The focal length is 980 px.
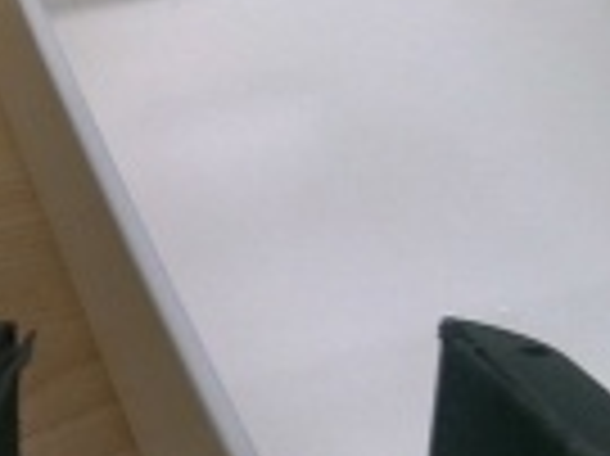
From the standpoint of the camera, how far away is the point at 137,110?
0.25 metres

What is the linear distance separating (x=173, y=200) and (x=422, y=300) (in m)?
0.06

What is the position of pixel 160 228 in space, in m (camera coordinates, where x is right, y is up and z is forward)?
(-0.035, 0.000, 0.232)

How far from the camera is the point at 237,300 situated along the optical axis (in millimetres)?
224

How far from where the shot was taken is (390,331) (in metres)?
0.23

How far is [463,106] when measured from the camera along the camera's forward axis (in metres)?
0.28

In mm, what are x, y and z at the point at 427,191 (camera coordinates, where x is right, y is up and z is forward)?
(29, 8, 256)

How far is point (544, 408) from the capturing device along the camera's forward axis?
8.6 centimetres

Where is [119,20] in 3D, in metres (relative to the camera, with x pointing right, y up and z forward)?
(-0.052, 0.057, 0.273)

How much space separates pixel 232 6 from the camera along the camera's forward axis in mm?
285

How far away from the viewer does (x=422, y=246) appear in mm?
244

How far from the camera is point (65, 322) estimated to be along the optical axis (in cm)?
21.0

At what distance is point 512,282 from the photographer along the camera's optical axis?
24.3 cm

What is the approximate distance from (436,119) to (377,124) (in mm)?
16
